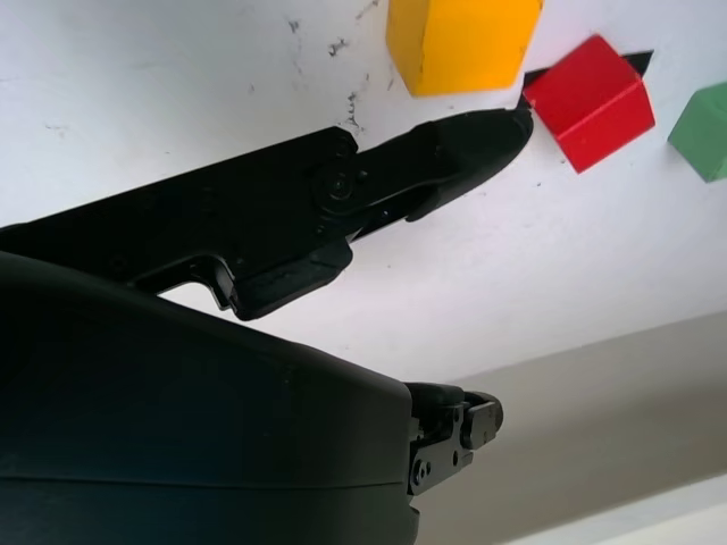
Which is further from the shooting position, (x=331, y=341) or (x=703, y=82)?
(x=331, y=341)

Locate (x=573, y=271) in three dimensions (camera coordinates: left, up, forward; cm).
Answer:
(-23.2, 0.2, 51.7)

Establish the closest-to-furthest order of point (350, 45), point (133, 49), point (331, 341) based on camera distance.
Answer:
point (133, 49) < point (350, 45) < point (331, 341)

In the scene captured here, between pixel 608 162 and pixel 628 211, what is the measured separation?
101mm

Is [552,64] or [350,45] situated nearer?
[350,45]

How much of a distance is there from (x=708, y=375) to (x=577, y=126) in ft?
3.644

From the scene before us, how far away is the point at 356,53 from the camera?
0.223 metres

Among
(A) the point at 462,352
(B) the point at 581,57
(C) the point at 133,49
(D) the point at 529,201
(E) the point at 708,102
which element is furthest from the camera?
(A) the point at 462,352

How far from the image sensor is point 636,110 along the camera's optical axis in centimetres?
23.9

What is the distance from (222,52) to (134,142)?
0.230ft

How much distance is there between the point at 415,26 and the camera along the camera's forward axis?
0.179 m

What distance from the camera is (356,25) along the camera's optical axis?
0.692 feet

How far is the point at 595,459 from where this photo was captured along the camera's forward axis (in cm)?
98.0

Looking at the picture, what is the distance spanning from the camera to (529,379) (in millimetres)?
899

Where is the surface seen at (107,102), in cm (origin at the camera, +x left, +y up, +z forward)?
(12.8, 8.3, 21.4)

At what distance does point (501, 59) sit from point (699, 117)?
21.2 centimetres

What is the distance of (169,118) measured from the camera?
227 mm

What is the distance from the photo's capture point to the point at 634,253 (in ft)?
1.700

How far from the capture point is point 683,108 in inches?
12.57

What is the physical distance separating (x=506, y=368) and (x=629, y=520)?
28.0 centimetres

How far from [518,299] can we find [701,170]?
25.7cm

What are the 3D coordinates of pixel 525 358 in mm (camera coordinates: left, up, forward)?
(-267, -148, 780)
